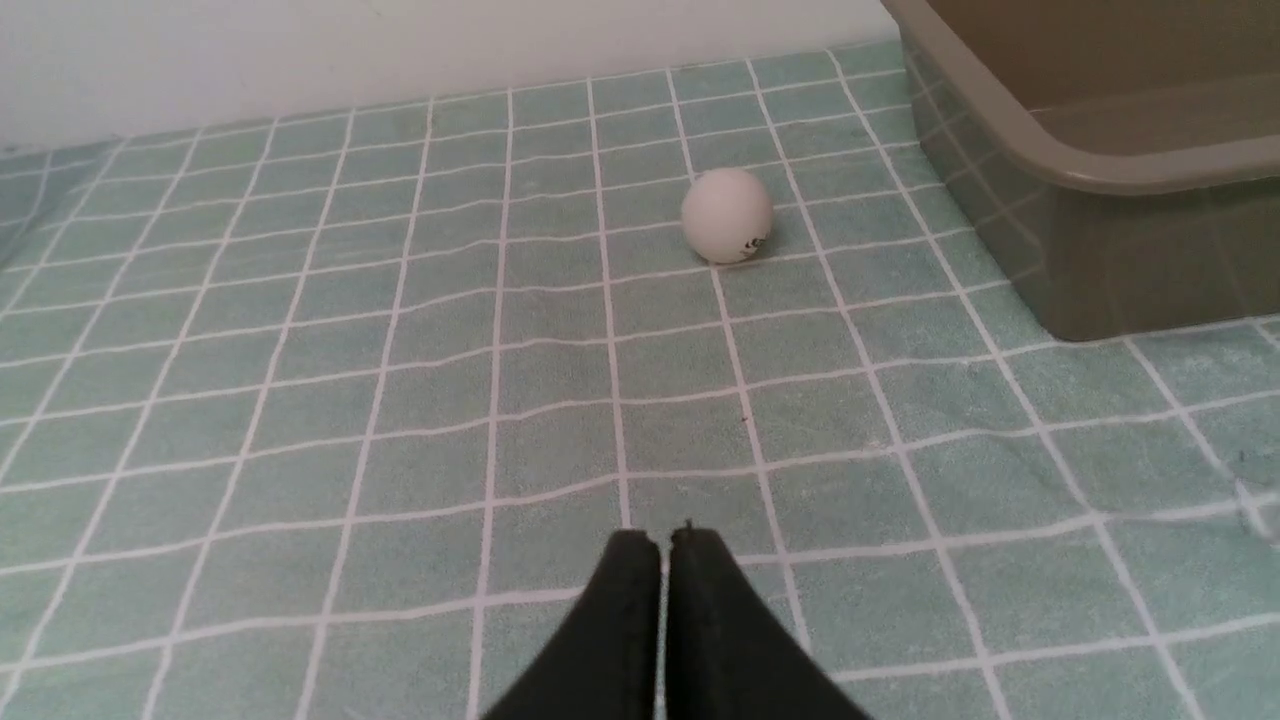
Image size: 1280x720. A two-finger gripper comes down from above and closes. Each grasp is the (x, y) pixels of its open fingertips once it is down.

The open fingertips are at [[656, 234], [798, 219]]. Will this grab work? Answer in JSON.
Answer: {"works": true}

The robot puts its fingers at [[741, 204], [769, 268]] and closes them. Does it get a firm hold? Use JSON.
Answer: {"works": true}

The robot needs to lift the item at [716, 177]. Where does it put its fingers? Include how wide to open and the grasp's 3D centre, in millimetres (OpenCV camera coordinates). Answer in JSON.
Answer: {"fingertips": [[661, 209], [796, 265]], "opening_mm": 78, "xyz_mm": [36, -61, 403]}

